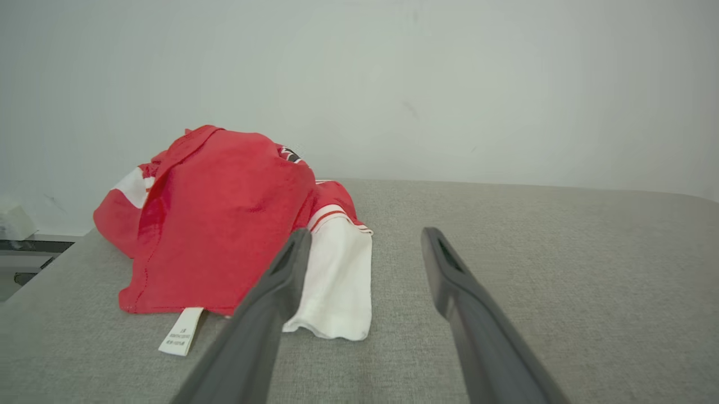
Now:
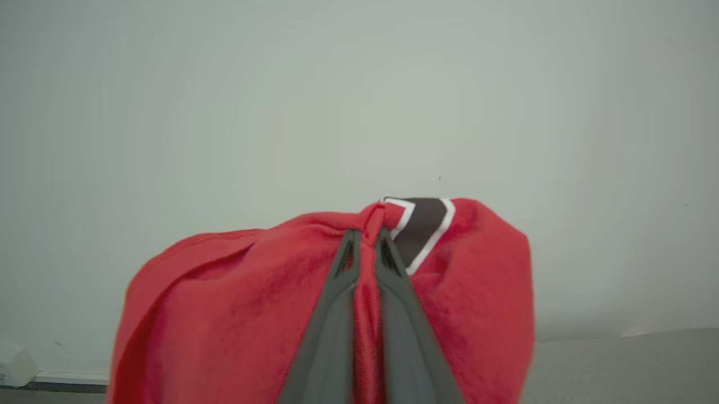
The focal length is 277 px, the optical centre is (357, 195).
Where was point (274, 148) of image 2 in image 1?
out of view
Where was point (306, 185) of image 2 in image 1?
[264, 20]
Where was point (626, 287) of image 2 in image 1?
[576, 145]
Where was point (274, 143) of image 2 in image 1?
out of view
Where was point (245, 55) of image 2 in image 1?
out of view
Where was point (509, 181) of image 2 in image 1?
[461, 18]
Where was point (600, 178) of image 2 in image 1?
[550, 18]
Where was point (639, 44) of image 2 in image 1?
out of view
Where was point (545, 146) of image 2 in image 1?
out of view
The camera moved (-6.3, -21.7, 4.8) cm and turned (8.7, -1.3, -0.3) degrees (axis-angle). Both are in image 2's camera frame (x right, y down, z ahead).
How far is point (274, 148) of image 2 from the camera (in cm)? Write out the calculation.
Match in image 1: out of view, so can't triangulate
Depth ≈ 45.2 cm
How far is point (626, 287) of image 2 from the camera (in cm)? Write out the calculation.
Match in image 1: (576, 145)
Lens distortion: too large to triangulate
Depth ≈ 57.0 cm
